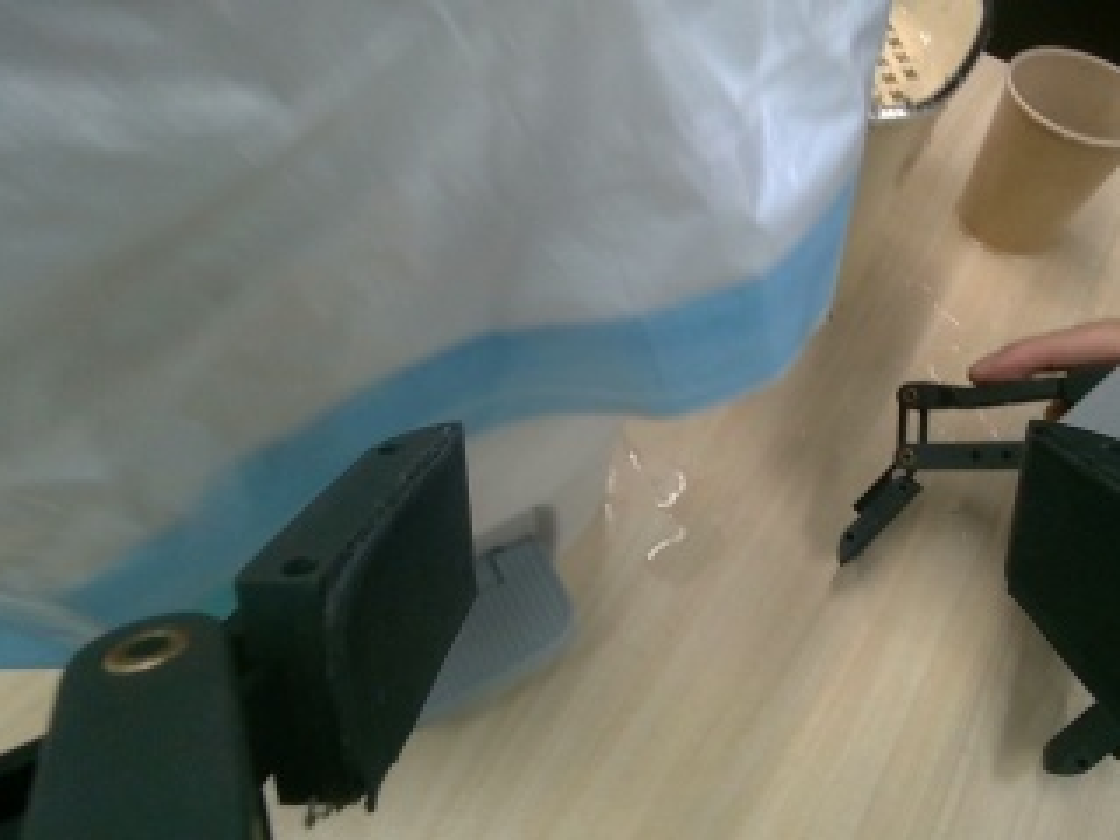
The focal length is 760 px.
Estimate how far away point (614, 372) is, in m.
0.118
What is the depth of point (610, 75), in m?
0.092
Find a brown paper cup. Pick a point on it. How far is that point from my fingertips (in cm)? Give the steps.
Where the fingertips would meet: pixel (729, 470), depth ~ 11.4 cm
Brown paper cup: pixel (1034, 201), depth ~ 37.1 cm
Forward = object depth - fingertip depth = 37.1 - 11.4 = 25.7 cm
Right of the fingertips ~ 17.1 cm
Down from the fingertips ~ -11.5 cm
Total distance = sqrt(forward**2 + right**2 + down**2) = sqrt(25.7**2 + 17.1**2 + (-11.5)**2) = 32.9 cm
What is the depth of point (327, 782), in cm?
6.7
